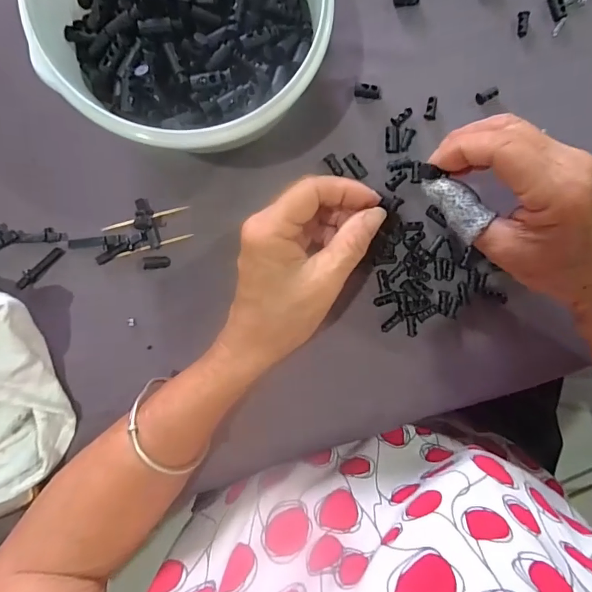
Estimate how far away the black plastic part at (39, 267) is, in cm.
28.9
